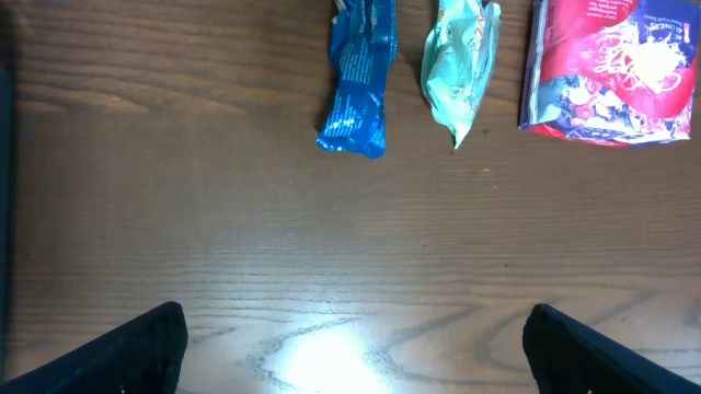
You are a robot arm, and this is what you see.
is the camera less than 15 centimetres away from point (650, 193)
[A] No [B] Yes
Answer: A
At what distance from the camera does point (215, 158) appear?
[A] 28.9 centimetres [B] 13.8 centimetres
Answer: A
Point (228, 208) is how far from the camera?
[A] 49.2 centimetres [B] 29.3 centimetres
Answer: B
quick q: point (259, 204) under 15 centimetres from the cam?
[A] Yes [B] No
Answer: B
